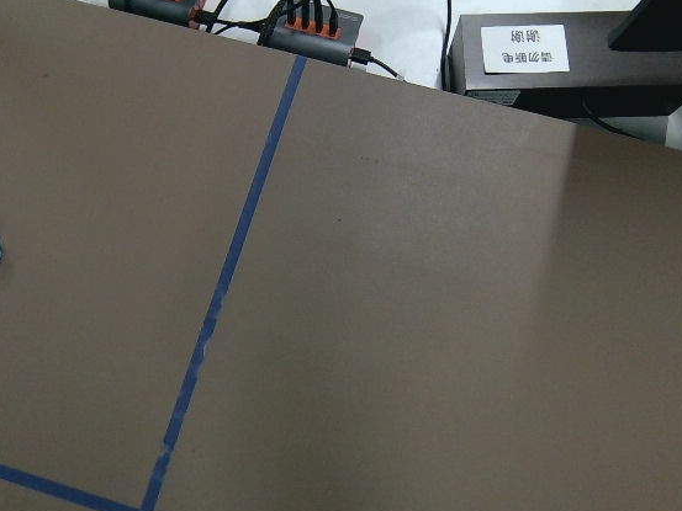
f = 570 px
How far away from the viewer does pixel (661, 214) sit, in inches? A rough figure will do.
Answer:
19 in
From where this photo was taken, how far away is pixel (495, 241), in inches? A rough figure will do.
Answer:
19 in
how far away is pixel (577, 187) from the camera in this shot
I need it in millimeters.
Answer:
482 mm
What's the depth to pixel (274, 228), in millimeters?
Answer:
476 mm
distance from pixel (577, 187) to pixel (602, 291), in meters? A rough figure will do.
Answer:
0.09 m
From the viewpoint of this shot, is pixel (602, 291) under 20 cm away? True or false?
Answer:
false
